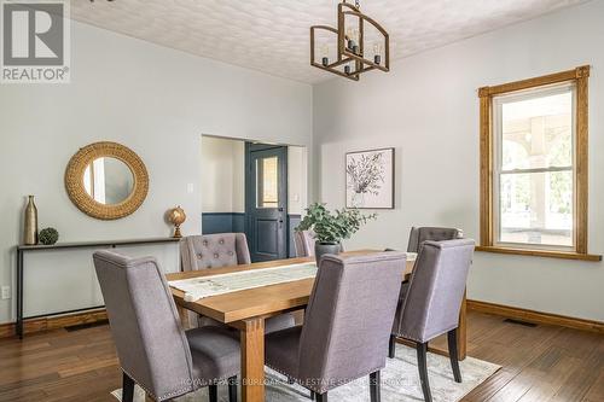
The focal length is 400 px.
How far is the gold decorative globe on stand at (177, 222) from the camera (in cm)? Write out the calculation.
Edges: (172, 208), (181, 237)
Real span ≈ 33.0 cm
Span in pixels = √((181 - 172)² + (237 - 208)²) = 30 px
Distance = focal length × real span / span in pixels = 400 × 33.0 / 30 = 440.0 cm
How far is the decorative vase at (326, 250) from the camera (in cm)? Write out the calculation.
Edges: (314, 252), (341, 252)
Real span ≈ 17.4 cm
Span in pixels = 341 - 314 = 27 px
Distance = focal length × real span / span in pixels = 400 × 17.4 / 27 = 257.8 cm
